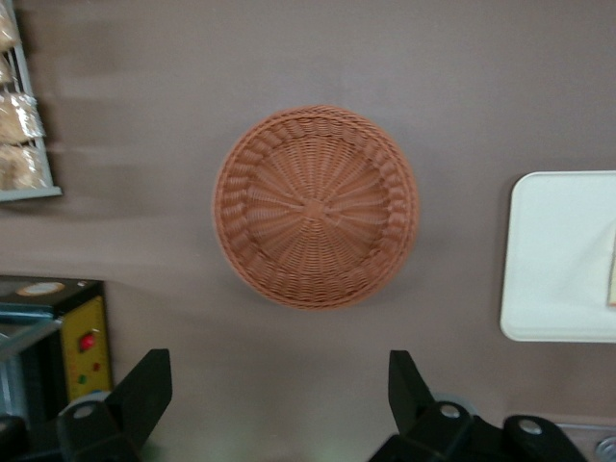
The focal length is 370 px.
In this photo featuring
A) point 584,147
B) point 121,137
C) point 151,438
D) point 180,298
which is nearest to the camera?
point 584,147

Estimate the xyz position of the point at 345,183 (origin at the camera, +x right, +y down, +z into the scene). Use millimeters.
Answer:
(52, -79, 560)

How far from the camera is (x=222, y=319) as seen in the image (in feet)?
2.099

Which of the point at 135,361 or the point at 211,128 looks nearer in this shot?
the point at 211,128

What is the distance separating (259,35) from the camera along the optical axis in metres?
0.544

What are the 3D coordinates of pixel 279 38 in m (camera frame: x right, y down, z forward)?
(-0.045, -0.289, 0.542)

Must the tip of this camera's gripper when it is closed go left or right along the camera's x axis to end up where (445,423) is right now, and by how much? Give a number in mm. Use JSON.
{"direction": "right", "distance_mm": 48}

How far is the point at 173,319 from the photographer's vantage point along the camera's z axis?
0.648 m

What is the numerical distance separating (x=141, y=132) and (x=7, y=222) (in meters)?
0.296

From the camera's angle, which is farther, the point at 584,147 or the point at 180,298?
the point at 180,298

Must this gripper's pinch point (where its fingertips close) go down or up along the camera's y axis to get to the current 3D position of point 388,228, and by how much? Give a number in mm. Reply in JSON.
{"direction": "up", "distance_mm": 63}

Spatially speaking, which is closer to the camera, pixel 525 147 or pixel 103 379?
pixel 525 147

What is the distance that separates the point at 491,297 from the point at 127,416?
58.9 centimetres

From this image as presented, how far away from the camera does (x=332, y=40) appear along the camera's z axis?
537 millimetres

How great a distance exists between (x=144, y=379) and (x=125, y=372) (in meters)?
0.651

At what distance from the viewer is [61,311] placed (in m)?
0.543

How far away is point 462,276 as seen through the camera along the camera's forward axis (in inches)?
23.16

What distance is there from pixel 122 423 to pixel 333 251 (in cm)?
48.2

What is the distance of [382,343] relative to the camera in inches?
24.51

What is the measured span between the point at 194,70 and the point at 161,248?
0.289 m

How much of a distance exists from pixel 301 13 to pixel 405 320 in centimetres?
49.5

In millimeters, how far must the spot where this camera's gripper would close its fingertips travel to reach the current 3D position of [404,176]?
394

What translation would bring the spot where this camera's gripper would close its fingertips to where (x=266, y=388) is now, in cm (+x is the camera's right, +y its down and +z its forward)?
(-6.7, 21.7, 49.6)

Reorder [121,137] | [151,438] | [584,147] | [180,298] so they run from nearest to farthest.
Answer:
[584,147] < [121,137] < [180,298] < [151,438]

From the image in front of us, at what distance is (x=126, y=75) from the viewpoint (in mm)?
573

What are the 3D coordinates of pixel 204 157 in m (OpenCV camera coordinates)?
(-0.167, -0.124, 0.587)

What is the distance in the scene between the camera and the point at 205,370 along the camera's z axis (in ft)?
2.173
